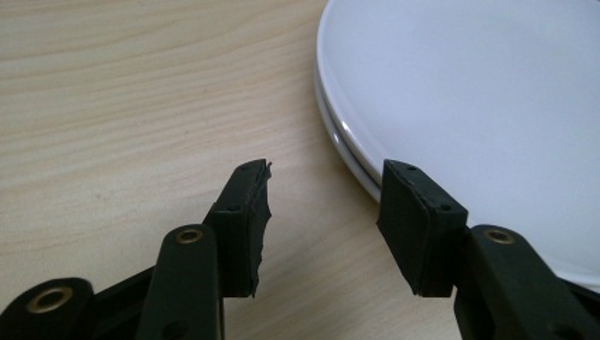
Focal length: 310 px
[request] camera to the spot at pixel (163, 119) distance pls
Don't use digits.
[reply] Fifteen centimetres.
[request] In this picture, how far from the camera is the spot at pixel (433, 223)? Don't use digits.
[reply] Seven centimetres.
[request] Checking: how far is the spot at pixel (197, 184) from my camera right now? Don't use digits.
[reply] Fourteen centimetres.
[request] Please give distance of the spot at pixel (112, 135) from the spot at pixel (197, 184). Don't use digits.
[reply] Five centimetres.
